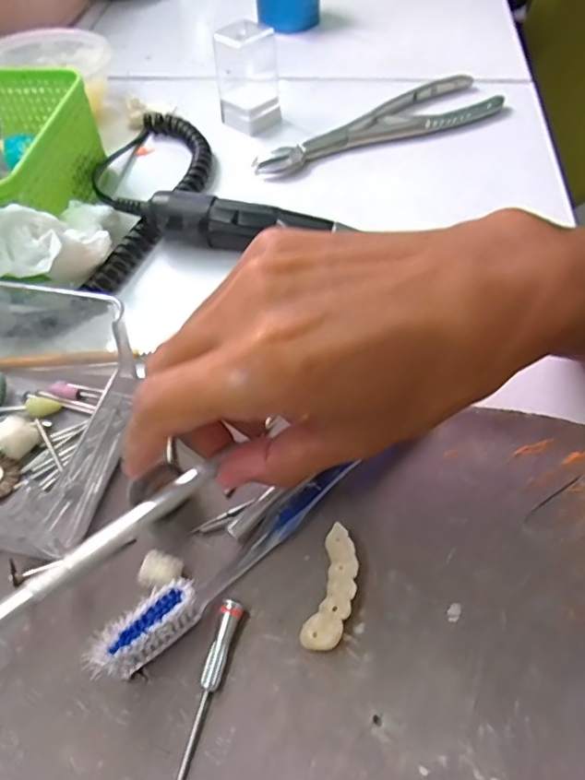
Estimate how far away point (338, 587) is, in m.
0.207
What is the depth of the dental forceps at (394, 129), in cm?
41.1
